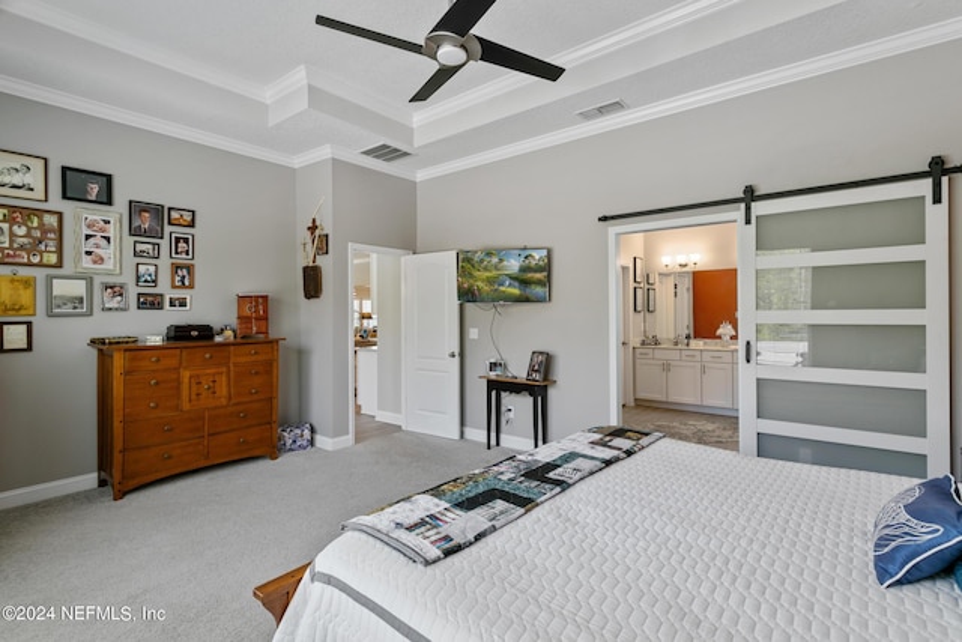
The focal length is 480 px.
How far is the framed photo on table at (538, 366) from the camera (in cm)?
451.2
